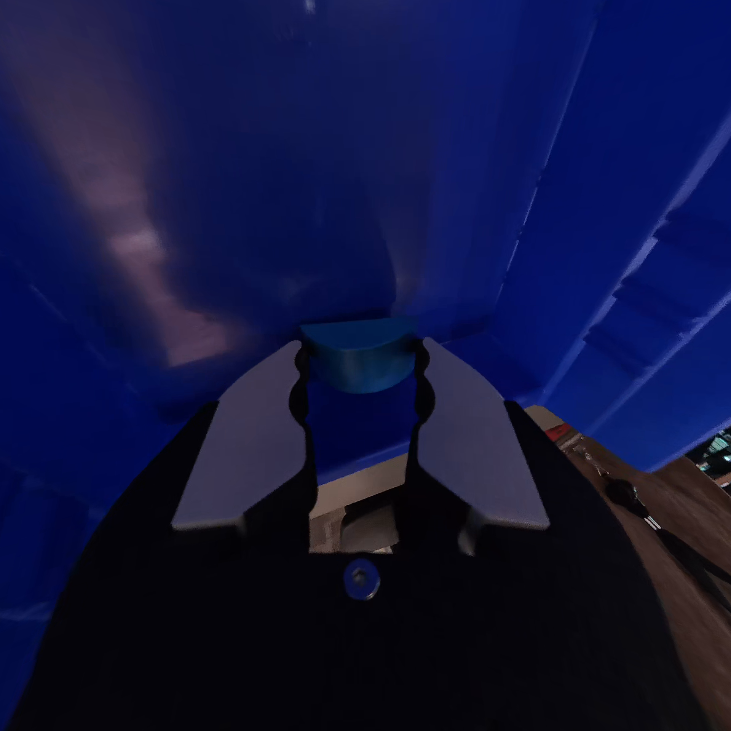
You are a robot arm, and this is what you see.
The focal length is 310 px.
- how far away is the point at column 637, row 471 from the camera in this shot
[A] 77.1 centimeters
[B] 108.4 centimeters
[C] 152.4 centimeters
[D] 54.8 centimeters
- [D] 54.8 centimeters
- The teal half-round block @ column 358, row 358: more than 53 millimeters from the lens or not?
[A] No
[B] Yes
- [B] Yes
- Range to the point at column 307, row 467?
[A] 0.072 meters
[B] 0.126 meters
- [A] 0.072 meters
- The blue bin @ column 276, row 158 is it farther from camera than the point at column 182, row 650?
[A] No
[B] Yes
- [B] Yes
